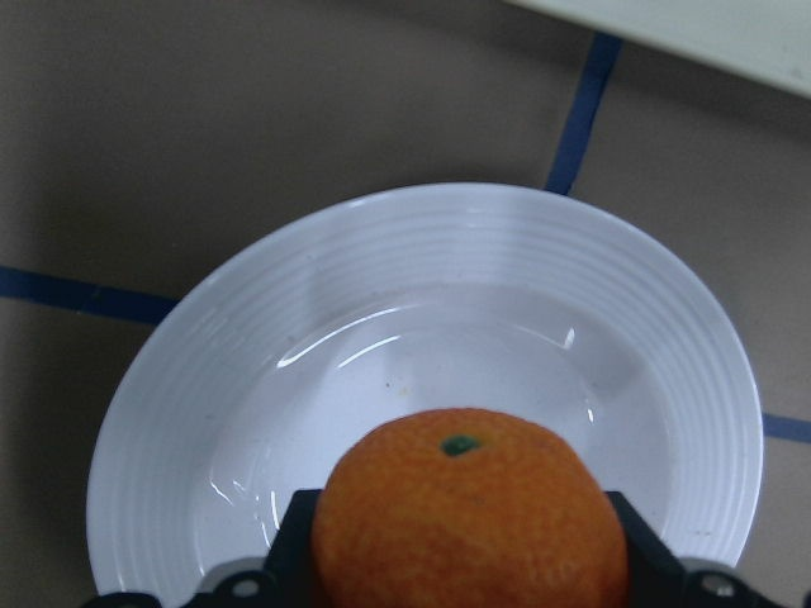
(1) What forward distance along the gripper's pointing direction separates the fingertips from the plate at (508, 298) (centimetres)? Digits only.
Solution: 3.5
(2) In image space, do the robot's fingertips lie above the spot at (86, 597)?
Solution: yes
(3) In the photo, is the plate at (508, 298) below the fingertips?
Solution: no
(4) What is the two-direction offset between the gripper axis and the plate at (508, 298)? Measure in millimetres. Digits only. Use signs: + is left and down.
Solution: (-19, -57)
